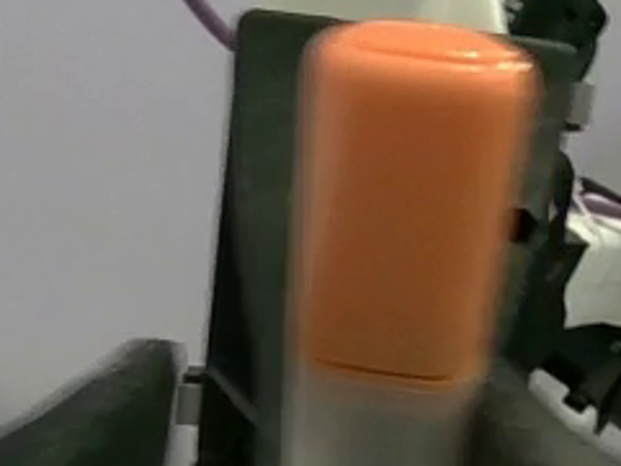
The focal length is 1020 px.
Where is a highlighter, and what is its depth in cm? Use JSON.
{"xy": [418, 109], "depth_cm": 10.7}
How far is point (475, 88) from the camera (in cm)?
10.7
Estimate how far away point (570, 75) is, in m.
0.21
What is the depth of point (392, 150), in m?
0.11
